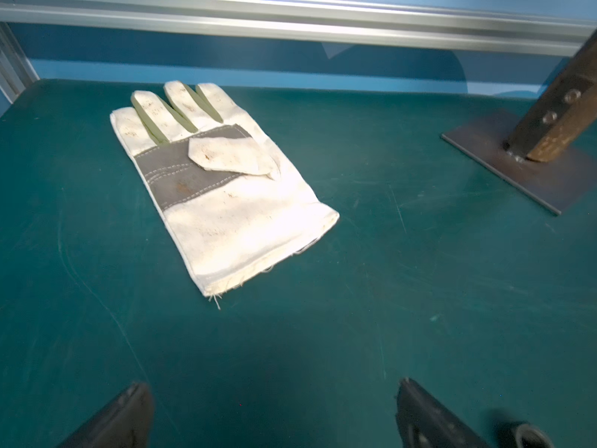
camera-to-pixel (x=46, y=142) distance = 218 millimeters
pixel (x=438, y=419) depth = 73 millimeters
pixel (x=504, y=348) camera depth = 176 millimeters
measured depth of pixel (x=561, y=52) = 353 millimeters
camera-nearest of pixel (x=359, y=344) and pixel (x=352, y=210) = pixel (x=359, y=344)
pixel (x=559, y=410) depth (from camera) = 160 millimeters
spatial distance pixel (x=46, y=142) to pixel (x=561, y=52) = 586 millimeters
